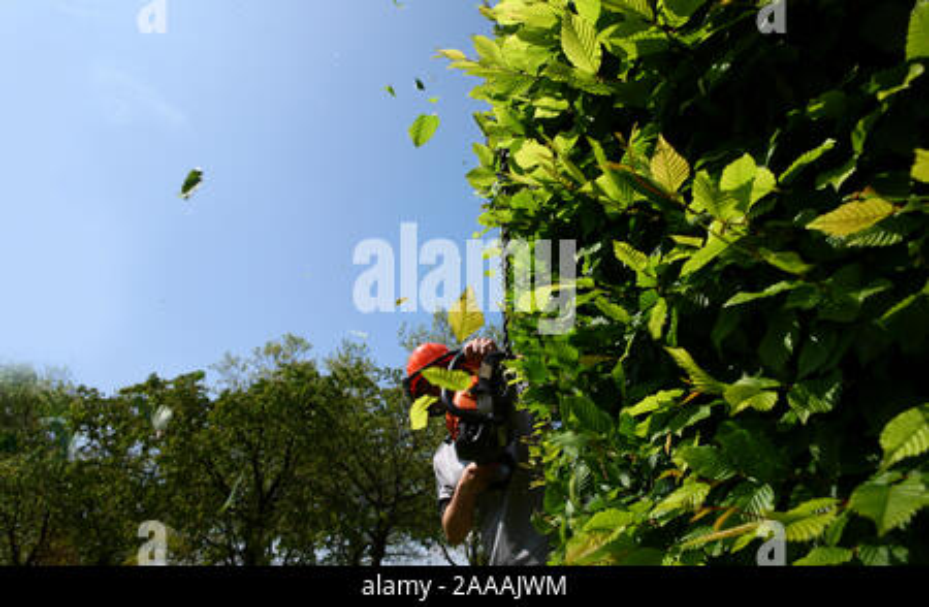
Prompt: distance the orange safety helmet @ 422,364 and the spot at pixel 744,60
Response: ~73.6 inches

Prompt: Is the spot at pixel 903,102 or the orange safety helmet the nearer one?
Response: Looks like the spot at pixel 903,102.

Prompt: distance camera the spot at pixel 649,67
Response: Close to 37.9 inches.

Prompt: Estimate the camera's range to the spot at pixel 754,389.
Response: Its depth is about 30.1 inches.

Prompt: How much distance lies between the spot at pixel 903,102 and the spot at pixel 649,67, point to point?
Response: approx 13.2 inches

